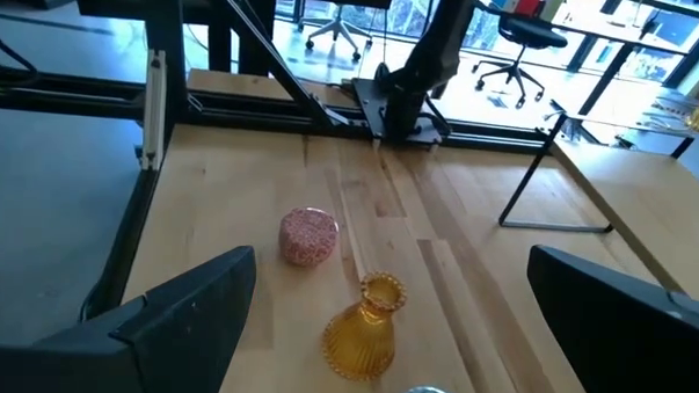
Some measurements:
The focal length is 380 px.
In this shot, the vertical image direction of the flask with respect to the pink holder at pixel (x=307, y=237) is down.
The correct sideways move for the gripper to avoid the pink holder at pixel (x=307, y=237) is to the right.
